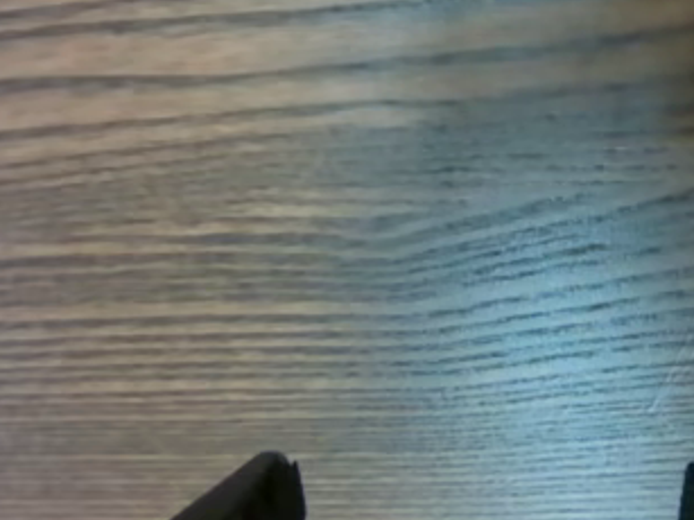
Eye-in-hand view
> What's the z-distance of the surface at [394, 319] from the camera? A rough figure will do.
about 15 cm
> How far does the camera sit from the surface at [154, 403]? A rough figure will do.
about 19 cm
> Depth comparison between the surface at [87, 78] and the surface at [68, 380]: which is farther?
the surface at [68, 380]
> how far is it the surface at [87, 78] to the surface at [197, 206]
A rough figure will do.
about 3 cm
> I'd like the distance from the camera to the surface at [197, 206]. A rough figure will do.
about 15 cm
